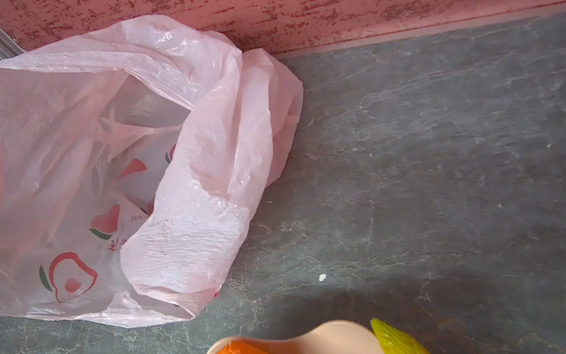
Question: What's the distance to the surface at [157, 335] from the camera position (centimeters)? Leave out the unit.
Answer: 30.5

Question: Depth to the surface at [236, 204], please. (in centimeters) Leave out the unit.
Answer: 25.4

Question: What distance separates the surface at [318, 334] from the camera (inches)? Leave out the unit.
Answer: 8.5

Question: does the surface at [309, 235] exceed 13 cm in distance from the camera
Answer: Yes.

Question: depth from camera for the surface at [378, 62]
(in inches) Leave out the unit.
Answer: 16.0

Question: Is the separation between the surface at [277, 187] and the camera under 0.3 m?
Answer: No.

